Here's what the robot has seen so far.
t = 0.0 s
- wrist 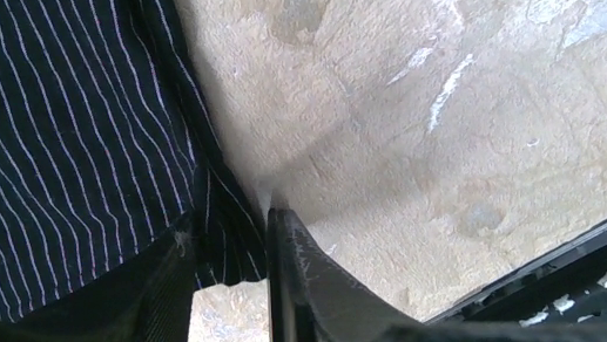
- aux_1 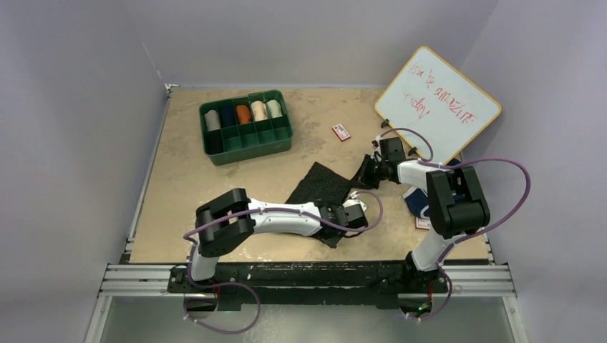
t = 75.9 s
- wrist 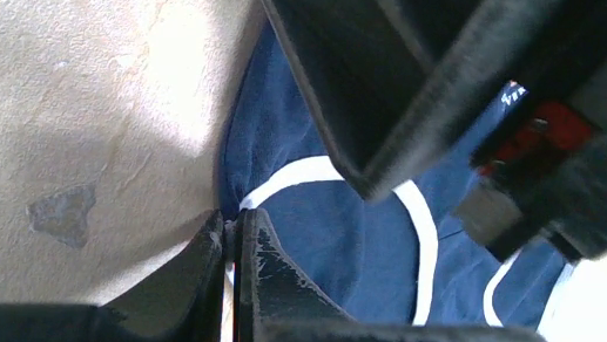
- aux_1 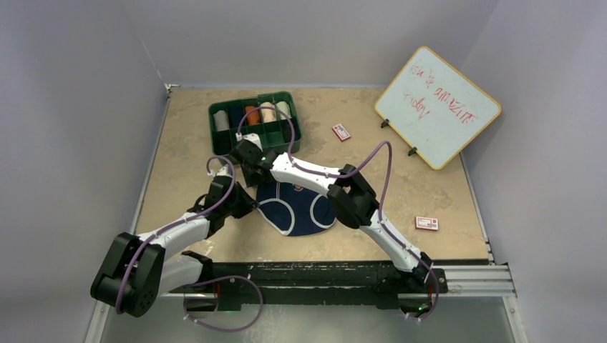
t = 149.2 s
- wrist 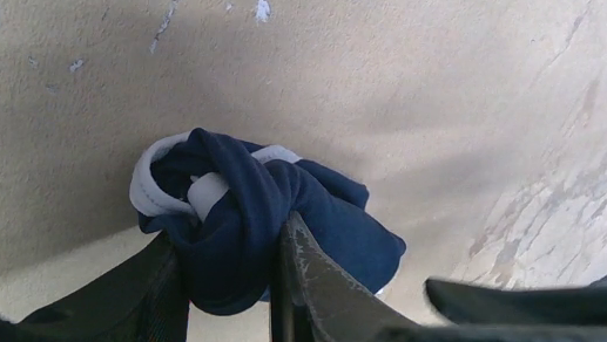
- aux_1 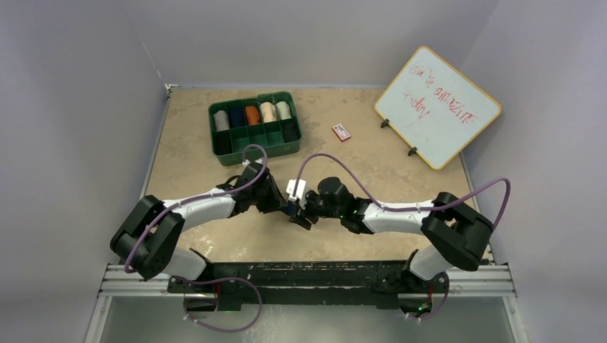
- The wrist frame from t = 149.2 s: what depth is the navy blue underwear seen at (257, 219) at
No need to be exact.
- The z-distance from the camera to the navy blue underwear seen at (257, 219) is 13 cm.
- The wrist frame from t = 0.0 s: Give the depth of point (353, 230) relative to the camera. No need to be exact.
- Point (353, 230) appears at a camera distance of 15 cm.
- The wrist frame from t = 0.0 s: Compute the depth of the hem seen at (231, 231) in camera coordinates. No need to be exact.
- From the lens, the hem seen at (231, 231) is about 15 cm away.
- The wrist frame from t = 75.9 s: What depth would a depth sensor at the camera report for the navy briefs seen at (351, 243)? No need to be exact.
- Looking through the camera, the navy briefs seen at (351, 243) are about 19 cm away.
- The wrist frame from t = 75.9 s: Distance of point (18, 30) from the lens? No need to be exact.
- The z-distance from the camera to point (18, 30) is 10 cm.
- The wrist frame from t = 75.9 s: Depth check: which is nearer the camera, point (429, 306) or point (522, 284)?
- Depth-wise, of point (429, 306) and point (522, 284), the nearer is point (429, 306).
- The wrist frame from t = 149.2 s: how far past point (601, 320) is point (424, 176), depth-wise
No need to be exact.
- Compared with point (601, 320), point (424, 176) is farther from the lens by 7 cm.
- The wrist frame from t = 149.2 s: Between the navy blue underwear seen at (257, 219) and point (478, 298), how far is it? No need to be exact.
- The distance separating point (478, 298) and the navy blue underwear seen at (257, 219) is roughly 7 cm.
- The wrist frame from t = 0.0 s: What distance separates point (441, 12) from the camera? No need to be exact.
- Along the camera's viewing axis, point (441, 12) is 12 cm out.
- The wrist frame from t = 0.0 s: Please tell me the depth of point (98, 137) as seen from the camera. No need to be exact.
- The range from the camera to point (98, 137) is 14 cm.
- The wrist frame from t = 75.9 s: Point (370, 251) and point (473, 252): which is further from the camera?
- Of point (370, 251) and point (473, 252), the one farther from the camera is point (473, 252).
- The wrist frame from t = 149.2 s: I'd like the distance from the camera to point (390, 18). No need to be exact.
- The picture puts point (390, 18) at a depth of 17 cm.
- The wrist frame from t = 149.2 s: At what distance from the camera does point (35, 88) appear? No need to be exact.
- From the lens, point (35, 88) is about 11 cm away.
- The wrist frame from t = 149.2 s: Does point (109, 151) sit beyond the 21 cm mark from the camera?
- Nope.
